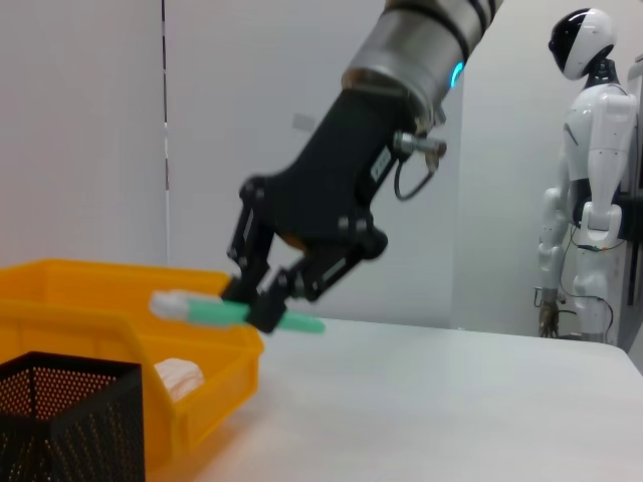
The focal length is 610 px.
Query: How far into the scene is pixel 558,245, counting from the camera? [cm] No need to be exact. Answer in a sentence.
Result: Pixel 558,245 is at a depth of 221 cm.
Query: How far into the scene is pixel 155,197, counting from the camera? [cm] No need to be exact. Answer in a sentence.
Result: Pixel 155,197 is at a depth of 84 cm.
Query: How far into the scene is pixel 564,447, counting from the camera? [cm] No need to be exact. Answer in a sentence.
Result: Pixel 564,447 is at a depth of 47 cm.
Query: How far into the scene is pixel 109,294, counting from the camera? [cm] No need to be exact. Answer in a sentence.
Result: Pixel 109,294 is at a depth of 53 cm.
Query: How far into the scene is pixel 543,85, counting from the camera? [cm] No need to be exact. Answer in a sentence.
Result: Pixel 543,85 is at a depth of 240 cm.
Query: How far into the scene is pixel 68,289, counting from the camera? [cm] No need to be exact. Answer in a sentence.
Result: Pixel 68,289 is at a depth of 54 cm.
